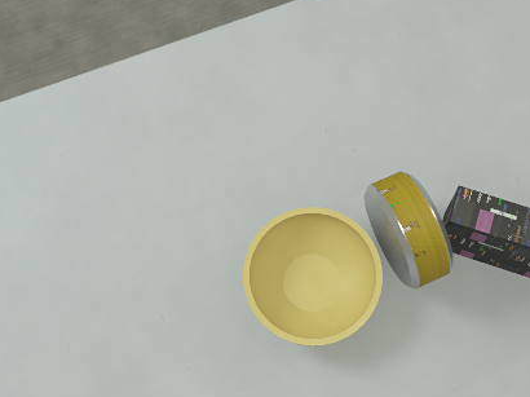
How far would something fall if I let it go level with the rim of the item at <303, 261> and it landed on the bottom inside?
3 cm

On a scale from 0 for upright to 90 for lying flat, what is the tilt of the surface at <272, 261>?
55 deg

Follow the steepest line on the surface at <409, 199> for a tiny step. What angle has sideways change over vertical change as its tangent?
74 deg

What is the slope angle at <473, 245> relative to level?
90 deg

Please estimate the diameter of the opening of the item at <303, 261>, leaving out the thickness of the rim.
10 cm

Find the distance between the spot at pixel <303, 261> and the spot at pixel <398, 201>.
11 cm

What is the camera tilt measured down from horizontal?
73 deg

